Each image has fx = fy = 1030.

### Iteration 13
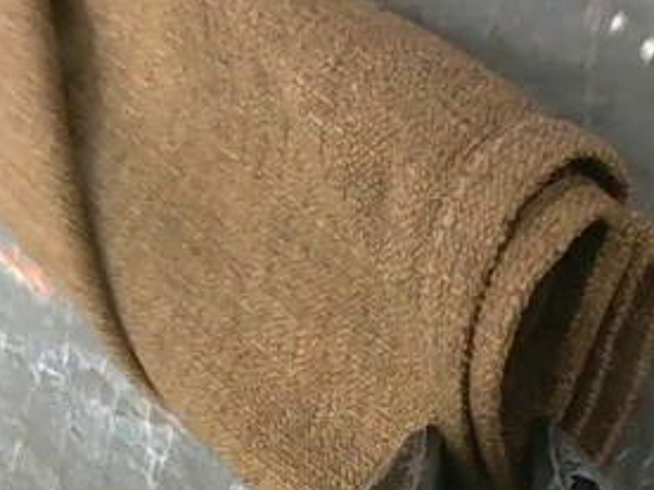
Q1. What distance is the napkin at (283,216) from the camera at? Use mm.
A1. 178

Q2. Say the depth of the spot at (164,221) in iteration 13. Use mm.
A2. 206


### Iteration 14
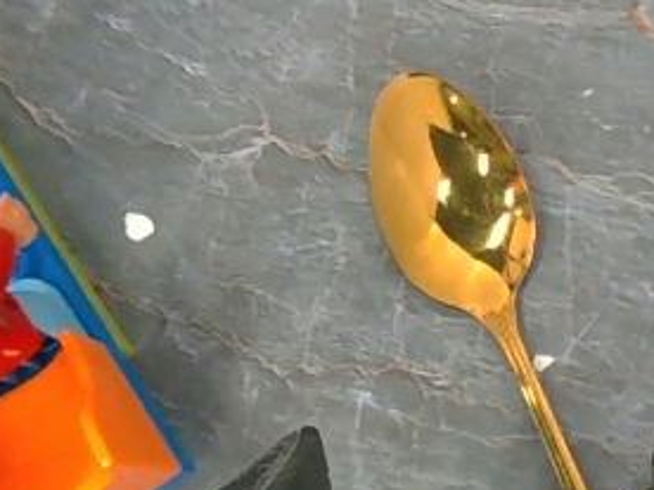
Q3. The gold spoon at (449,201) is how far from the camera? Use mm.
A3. 218

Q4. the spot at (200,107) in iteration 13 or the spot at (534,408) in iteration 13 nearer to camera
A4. spot at (534,408) in iteration 13

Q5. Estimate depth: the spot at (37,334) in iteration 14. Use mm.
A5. 202


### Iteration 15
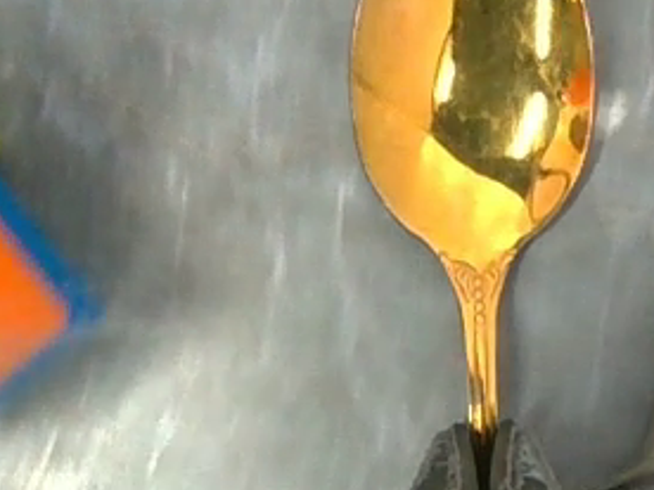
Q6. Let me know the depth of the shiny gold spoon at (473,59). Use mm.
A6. 140

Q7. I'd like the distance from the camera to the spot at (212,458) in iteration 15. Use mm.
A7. 159


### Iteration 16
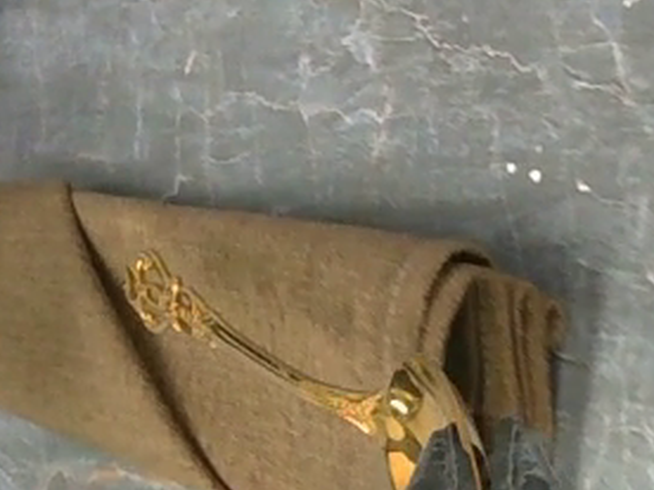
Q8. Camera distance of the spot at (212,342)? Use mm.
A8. 282

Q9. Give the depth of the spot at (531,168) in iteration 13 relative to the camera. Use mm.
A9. 134

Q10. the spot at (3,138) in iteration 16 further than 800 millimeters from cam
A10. no

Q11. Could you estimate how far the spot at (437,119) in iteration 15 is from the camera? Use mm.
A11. 142

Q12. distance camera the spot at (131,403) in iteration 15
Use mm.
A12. 162

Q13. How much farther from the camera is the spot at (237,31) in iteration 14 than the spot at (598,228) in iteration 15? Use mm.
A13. 108

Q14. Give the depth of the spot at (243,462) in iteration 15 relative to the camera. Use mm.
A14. 158

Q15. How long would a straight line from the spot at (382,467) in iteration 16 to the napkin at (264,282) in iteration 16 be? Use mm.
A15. 54

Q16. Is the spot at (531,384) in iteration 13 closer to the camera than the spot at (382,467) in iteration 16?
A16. yes

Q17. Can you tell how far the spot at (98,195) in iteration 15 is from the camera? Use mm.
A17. 164

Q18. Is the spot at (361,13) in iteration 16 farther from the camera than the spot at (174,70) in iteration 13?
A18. yes

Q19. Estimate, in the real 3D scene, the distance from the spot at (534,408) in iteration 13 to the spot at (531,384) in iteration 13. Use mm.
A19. 3

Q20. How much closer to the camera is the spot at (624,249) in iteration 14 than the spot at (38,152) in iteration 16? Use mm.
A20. 165

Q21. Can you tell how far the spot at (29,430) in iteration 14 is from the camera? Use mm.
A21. 201

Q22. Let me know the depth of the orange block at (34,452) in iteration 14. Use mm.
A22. 196

